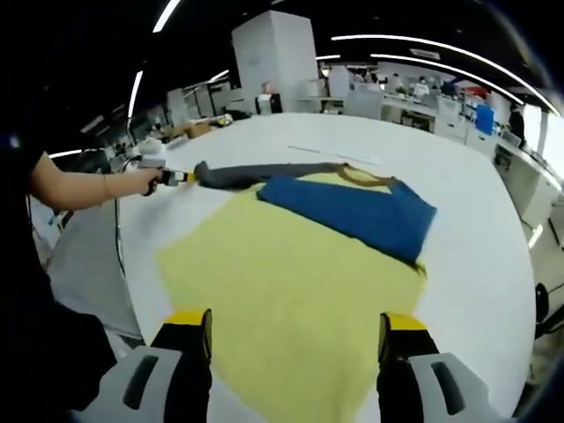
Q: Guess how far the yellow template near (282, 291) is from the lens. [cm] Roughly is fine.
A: 21 cm.
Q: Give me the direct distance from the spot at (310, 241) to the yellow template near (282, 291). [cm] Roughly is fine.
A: 8 cm.
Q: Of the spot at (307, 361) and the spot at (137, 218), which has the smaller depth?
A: The spot at (307, 361).
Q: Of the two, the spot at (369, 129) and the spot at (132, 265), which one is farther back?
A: The spot at (369, 129).
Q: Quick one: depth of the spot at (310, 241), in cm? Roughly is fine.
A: 26 cm.
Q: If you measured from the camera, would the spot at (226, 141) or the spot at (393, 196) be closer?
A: The spot at (393, 196).
